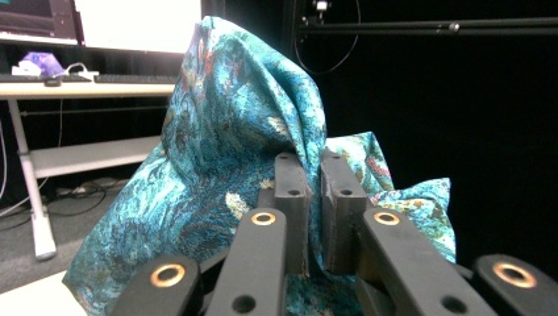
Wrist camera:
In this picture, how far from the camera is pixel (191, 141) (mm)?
Roughly 151 mm
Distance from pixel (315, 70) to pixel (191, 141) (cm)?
Roughly 128.0 cm
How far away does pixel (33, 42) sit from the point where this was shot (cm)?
Roughly 124.1 cm
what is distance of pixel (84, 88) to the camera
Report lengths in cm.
Roughly 116.8 cm
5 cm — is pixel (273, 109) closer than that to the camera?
No
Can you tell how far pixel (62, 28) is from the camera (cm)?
Roughly 129.4 cm
